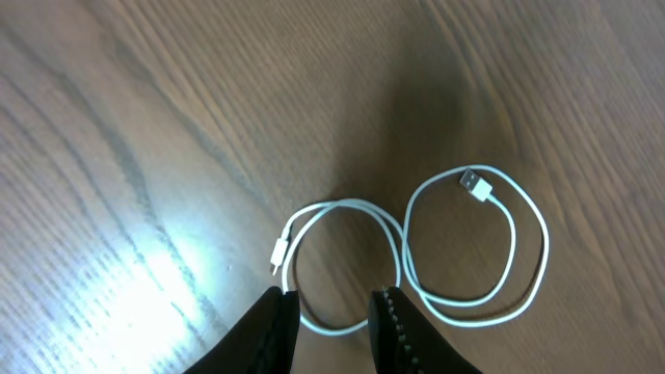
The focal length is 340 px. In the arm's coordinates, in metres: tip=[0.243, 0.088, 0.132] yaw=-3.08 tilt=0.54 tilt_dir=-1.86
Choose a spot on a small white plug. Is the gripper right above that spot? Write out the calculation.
Small white plug: pixel (474, 183)
Going straight down, the gripper lands at: (292, 244)
Gap right in the picture ≈ 0.137 m
Gap up in the picture ≈ 0.046 m
Picture right, in the arm's axes = (cos(yaw), sin(yaw)) = (cos(-3.08), sin(-3.08)) = (-0.998, -0.062)
Picture up, in the arm's axes = (-sin(yaw), cos(yaw)) = (0.062, -0.998)
Move = gap right · picture right + gap up · picture up = 0.137 · (-0.998, -0.062) + 0.046 · (0.062, -0.998) = (-0.134, -0.054) m
New position = tip + move = (0.243, 0.088) + (-0.134, -0.054) = (0.109, 0.034) m
Distance to move = √((-0.134)² + (-0.054)²) = 0.144 m
Lined up (within 0.02 m)? 0.144 ≥ 0.02, so no
